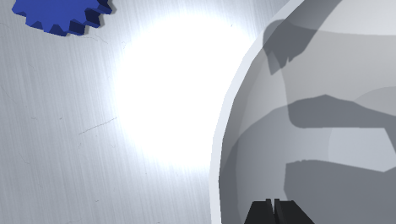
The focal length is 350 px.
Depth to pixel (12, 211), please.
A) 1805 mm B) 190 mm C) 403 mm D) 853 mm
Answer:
B
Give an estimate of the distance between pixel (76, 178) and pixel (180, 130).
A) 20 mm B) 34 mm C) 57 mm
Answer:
C
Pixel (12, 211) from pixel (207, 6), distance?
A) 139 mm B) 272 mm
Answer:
A
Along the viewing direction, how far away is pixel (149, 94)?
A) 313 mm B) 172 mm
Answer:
B
